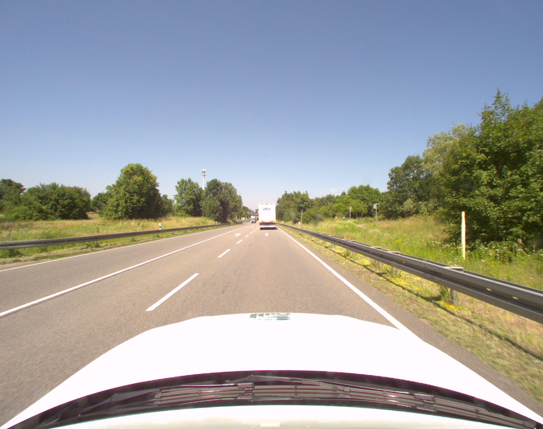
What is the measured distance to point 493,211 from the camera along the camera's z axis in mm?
8773

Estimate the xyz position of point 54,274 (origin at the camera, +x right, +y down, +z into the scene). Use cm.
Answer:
(-626, 171, 702)

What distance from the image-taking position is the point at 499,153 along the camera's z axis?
373 inches

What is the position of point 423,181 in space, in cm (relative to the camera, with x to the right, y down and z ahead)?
(2451, -522, 4113)

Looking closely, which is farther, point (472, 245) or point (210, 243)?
point (210, 243)

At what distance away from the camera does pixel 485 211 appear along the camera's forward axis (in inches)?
343

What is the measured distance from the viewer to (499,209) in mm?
8546

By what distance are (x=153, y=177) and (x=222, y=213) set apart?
28031mm

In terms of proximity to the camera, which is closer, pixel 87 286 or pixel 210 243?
pixel 87 286

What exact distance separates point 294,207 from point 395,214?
20838 millimetres

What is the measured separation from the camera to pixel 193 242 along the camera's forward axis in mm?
16811

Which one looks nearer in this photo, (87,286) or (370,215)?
(87,286)

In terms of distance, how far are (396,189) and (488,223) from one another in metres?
39.0

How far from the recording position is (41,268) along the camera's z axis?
315 inches

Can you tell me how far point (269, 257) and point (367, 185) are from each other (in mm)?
58716

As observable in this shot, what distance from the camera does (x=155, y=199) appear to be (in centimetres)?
5071

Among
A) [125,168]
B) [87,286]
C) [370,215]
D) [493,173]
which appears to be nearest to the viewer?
[87,286]

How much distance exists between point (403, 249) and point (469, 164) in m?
3.96

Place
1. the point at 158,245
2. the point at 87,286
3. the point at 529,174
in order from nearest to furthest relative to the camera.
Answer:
the point at 87,286, the point at 529,174, the point at 158,245

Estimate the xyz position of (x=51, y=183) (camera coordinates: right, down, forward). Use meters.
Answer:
(-55.40, -7.69, 61.63)

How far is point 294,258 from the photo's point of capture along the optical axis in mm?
9473

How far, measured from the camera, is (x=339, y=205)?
167 feet

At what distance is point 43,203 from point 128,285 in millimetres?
74690
